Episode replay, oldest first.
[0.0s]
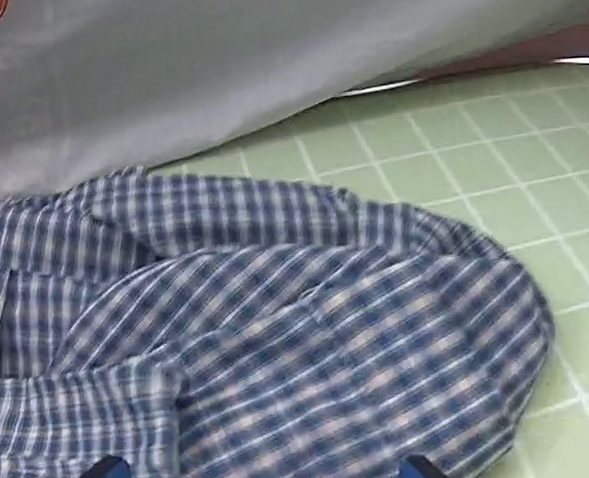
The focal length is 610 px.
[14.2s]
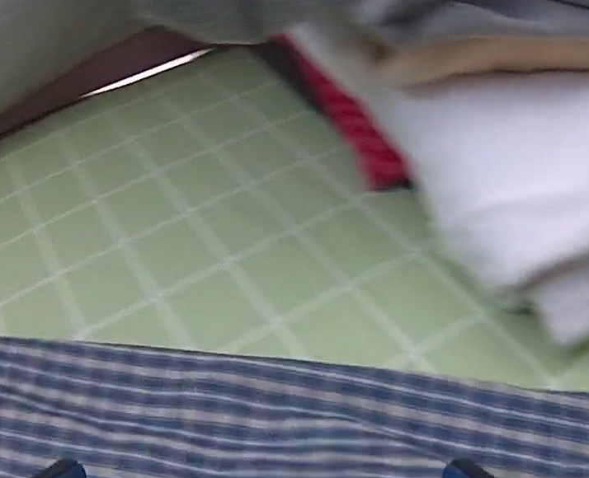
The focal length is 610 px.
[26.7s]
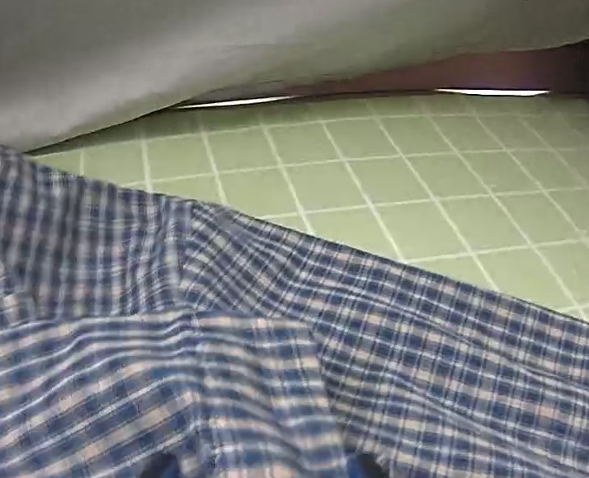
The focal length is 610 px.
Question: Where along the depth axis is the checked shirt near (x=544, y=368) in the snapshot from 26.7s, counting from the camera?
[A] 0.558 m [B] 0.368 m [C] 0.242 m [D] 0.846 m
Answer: [C] 0.242 m

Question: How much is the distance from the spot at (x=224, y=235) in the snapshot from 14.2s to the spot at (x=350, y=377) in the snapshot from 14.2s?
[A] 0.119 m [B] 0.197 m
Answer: [A] 0.119 m

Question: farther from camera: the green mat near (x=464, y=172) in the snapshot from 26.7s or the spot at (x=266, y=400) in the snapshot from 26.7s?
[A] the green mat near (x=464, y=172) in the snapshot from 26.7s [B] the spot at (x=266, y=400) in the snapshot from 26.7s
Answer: [A] the green mat near (x=464, y=172) in the snapshot from 26.7s

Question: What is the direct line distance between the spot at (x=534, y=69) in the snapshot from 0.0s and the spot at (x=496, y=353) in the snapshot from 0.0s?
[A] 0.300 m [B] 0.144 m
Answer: [A] 0.300 m

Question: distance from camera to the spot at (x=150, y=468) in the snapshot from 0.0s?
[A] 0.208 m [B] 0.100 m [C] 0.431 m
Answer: [A] 0.208 m

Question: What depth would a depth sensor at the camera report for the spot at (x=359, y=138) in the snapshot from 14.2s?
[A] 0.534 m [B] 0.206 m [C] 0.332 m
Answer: [C] 0.332 m

